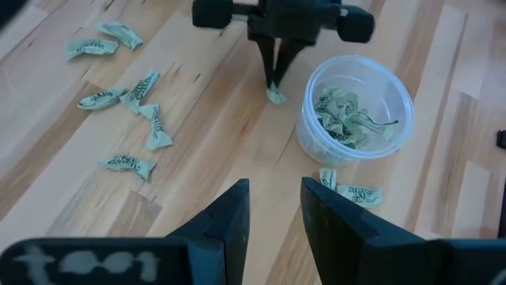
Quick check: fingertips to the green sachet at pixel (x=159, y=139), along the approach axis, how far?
Estimated 17.4 centimetres.
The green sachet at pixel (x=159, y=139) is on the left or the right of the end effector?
Left for the green sachet at pixel (x=159, y=139).
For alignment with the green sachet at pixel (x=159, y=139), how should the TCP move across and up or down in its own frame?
Move 11.7 centimetres to the left and 3.6 centimetres down.
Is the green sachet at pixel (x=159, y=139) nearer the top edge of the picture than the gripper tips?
Yes.
